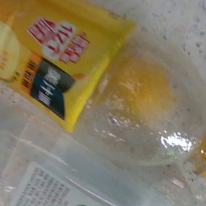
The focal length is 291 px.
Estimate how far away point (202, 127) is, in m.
0.133
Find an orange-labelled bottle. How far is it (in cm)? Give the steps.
Pixel: (41, 57)
Edge pixels: (30, 99), (90, 4)
Span in the image = √((90 - 30)² + (99 - 4)²) = 112 px
Physical span ≈ 5.2 cm
Depth = focal length × physical span / span in the image = 291 × 5.2 / 112 = 13.5 cm
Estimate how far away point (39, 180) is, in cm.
14.6
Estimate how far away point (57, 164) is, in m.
0.143
